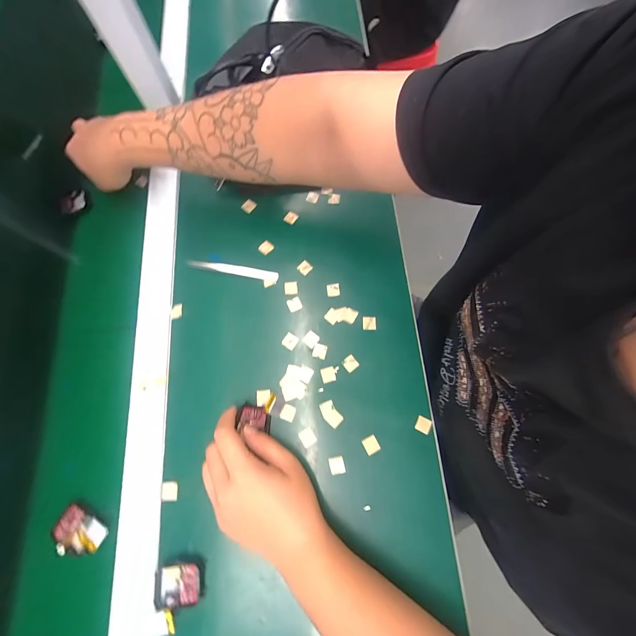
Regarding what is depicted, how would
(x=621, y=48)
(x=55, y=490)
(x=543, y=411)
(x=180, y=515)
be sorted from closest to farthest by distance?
(x=621, y=48) → (x=543, y=411) → (x=180, y=515) → (x=55, y=490)

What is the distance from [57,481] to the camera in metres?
0.80

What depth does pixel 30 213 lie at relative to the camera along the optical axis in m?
0.67

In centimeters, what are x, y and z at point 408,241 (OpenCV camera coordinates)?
(10.9, -9.3, 36.1)

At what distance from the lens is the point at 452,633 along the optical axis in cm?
26.7

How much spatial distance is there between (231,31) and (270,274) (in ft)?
2.89

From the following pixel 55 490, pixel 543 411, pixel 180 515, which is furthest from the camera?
pixel 55 490

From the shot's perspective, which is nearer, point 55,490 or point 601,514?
point 601,514

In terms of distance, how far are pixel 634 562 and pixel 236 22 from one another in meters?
1.19

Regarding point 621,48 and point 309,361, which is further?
point 309,361

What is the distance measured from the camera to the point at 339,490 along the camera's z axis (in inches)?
12.35

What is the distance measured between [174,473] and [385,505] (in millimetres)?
224

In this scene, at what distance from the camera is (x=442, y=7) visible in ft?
2.69

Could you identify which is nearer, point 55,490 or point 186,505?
point 186,505

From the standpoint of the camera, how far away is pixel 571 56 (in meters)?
0.16

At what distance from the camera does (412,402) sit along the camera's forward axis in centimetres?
34.0

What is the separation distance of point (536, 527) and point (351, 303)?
256 millimetres

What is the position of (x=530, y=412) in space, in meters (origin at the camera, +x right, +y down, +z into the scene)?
(0.143, 0.064, 0.201)

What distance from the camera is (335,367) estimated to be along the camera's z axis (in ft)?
1.15

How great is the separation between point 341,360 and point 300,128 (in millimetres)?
239

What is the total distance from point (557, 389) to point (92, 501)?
1.11m

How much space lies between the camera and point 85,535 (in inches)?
11.65

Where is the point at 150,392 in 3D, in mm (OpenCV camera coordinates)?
(-191, 86, 342)
